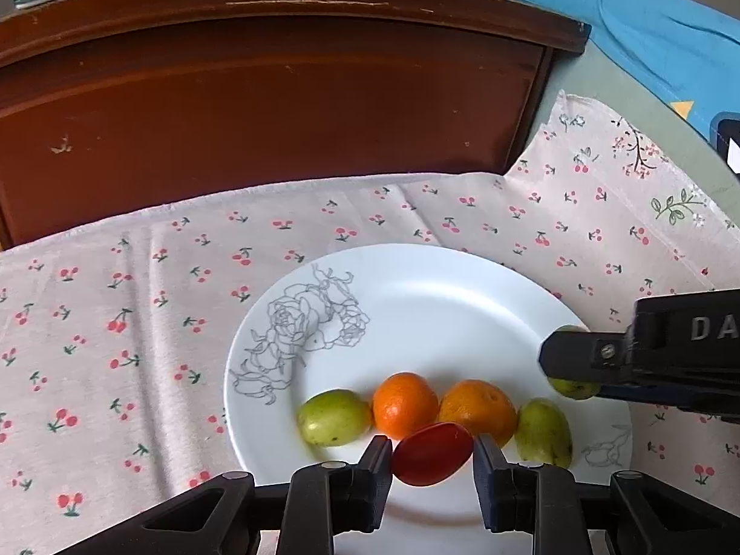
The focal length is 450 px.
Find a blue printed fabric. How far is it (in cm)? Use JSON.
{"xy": [739, 88], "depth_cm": 22.1}
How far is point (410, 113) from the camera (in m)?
0.323
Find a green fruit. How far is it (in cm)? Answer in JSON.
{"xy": [333, 416], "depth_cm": 18.1}
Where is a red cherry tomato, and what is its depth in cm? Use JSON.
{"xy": [432, 454], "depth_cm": 14.5}
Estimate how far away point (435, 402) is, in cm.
19.6
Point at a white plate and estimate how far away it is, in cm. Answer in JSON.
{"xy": [436, 306], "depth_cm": 26.7}
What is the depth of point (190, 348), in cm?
21.1
